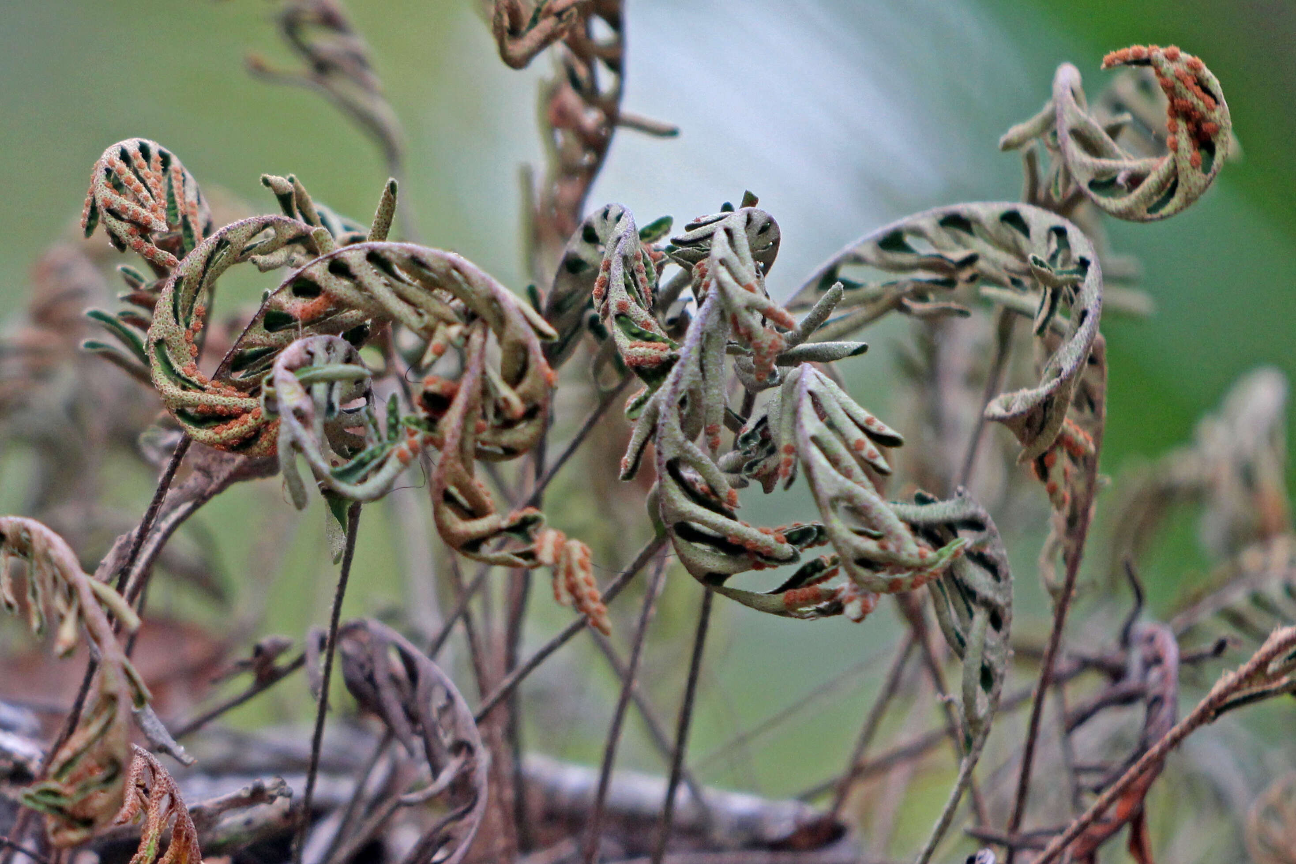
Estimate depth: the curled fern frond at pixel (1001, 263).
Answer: About 13.6 centimeters.
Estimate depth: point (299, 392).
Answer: About 10.1 centimeters.
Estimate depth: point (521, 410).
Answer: About 10.3 centimeters.
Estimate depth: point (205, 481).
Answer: About 12.7 centimeters.
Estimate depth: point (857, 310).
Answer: About 14.9 centimeters.
